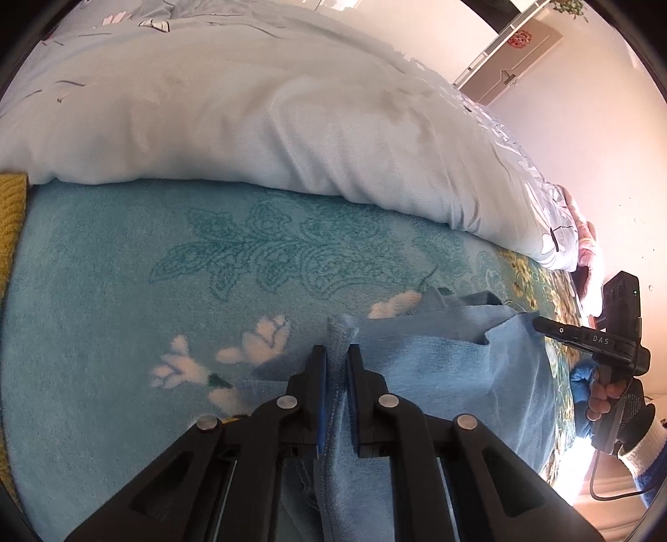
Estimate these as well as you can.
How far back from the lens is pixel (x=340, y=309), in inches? 7.1
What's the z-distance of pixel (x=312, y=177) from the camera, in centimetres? 18.4
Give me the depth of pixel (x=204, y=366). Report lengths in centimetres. 12.9
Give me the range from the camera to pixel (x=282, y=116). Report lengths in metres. 0.153
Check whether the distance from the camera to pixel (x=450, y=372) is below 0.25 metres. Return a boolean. True
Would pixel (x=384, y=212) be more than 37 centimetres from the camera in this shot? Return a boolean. False
